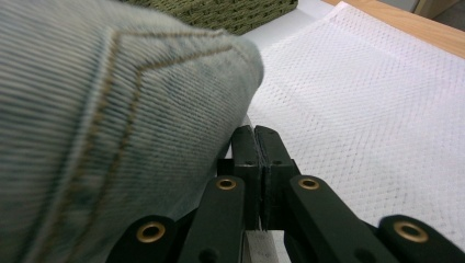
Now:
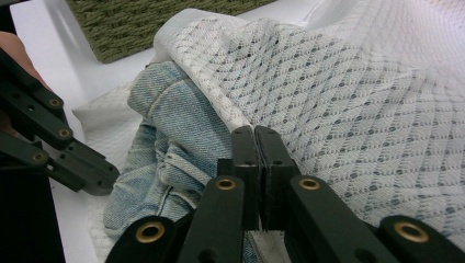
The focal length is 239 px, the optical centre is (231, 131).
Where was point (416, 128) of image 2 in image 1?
hidden
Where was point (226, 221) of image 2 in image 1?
on the gripper
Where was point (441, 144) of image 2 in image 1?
hidden
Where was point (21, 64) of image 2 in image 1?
out of view
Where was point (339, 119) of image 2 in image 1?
hidden
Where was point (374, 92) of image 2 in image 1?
hidden
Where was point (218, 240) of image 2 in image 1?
on the gripper
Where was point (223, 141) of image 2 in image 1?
hidden
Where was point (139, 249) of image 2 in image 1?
on the gripper
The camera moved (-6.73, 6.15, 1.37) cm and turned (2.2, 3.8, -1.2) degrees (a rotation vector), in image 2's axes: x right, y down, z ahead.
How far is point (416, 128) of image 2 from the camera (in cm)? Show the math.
Same point in image 1: hidden, so can't triangulate
Estimated depth ≈ 11.5 cm
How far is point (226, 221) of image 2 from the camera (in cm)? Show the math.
Same point in image 1: it moves with the camera, so can't triangulate
Estimated depth ≈ 5.7 cm
